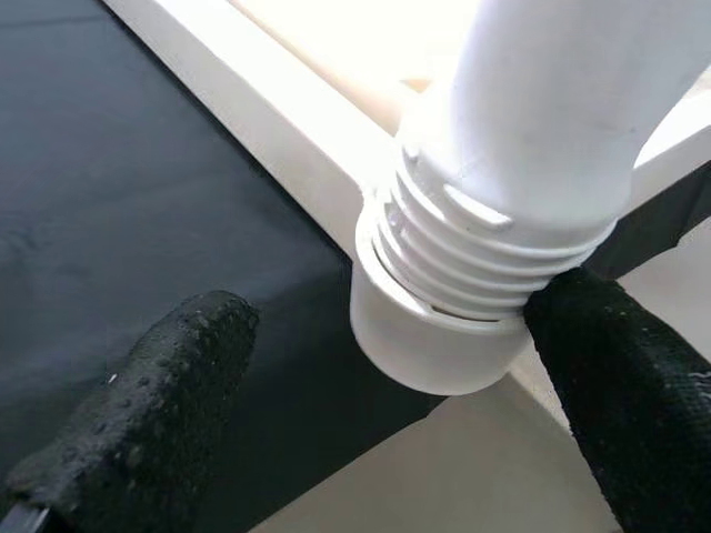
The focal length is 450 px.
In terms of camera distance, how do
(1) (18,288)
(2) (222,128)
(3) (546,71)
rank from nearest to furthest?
(3) (546,71)
(1) (18,288)
(2) (222,128)

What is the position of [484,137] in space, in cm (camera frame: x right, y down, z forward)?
(1.9, -1.9, 6.9)

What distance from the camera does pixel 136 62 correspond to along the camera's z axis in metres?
0.234

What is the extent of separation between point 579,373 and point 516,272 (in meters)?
0.020

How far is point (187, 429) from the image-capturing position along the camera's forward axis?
0.067 meters

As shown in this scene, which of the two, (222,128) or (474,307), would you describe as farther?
(222,128)

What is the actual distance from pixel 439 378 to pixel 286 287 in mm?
60

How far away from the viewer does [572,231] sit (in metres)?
0.074

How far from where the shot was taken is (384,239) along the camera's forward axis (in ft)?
0.279

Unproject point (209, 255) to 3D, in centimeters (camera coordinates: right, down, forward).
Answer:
(-5.0, -0.3, 15.0)

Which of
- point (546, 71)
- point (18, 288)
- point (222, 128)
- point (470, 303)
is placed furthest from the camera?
point (222, 128)

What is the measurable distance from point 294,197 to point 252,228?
20 mm

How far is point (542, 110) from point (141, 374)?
6.8 cm

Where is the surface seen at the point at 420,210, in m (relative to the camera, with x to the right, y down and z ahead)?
(0.010, -0.009, 0.076)

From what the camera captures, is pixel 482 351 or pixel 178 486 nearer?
pixel 178 486

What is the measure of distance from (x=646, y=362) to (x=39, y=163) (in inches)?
8.13

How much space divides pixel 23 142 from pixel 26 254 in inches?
2.67

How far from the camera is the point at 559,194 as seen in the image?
70 millimetres

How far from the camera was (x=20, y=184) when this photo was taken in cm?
16.7

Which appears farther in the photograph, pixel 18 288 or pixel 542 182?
pixel 18 288

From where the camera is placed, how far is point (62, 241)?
0.150 meters

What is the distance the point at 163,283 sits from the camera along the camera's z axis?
0.141m

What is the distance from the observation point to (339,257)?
0.500ft
